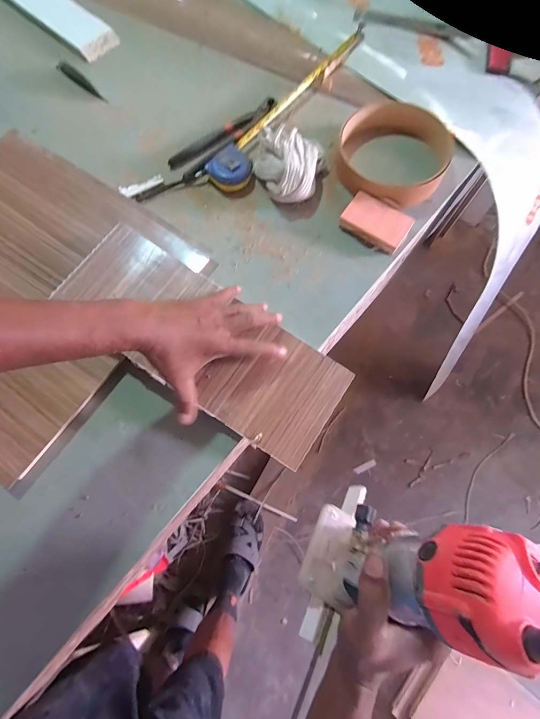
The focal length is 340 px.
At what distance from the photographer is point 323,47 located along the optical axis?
68.5 centimetres

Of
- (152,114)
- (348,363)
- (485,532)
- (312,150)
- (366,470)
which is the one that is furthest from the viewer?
(348,363)

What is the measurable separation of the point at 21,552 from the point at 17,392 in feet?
0.645

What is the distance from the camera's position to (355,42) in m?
0.661

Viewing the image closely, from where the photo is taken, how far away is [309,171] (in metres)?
0.525

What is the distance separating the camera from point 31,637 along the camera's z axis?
39.1 centimetres

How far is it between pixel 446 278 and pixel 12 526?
1631 mm

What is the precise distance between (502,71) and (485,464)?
3.759 feet

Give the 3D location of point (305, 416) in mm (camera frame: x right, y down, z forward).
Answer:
(46, 75, 438)

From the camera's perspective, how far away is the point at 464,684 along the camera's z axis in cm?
101.5

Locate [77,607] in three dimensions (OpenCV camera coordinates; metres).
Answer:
(-0.229, 0.296, 0.401)

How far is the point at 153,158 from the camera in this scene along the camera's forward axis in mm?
600

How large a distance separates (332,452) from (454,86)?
1056 millimetres

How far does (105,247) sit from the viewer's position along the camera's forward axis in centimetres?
48.2

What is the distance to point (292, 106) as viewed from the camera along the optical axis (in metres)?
0.631

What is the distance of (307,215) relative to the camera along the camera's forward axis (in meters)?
0.554

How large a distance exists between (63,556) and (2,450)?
0.509 feet

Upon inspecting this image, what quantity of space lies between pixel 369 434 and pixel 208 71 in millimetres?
1187

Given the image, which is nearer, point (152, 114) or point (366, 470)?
point (152, 114)

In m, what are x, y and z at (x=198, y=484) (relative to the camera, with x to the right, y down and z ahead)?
(-0.092, 0.162, 0.436)

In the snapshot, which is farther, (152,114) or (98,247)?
(152,114)

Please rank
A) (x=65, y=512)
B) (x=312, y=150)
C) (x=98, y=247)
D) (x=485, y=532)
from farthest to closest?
(x=312, y=150)
(x=98, y=247)
(x=65, y=512)
(x=485, y=532)
